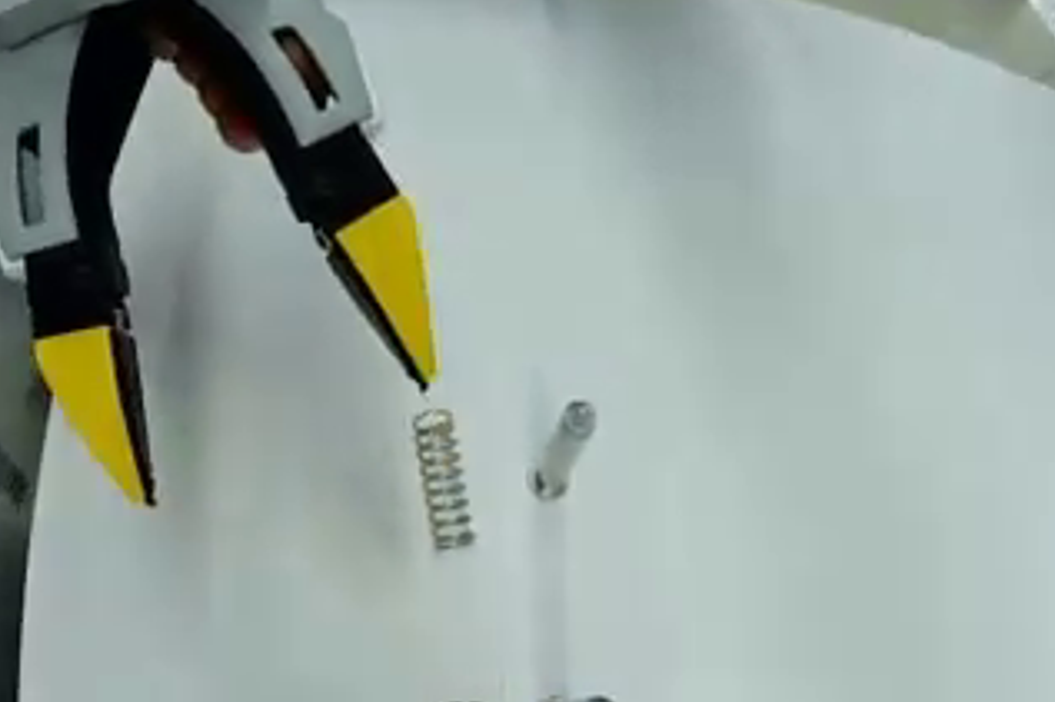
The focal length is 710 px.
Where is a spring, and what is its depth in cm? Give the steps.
Position in the image: (440, 477)
Edges: (431, 410), (454, 548)
Apparent span = √((454 - 431)² + (548 - 410)²) = 140 px
Real span ≈ 5.5 cm
Depth = focal length × real span / apparent span = 710 × 5.5 / 140 = 27.9 cm
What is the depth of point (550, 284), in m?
0.311
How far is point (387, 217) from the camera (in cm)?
16.7
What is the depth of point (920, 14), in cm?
206.7
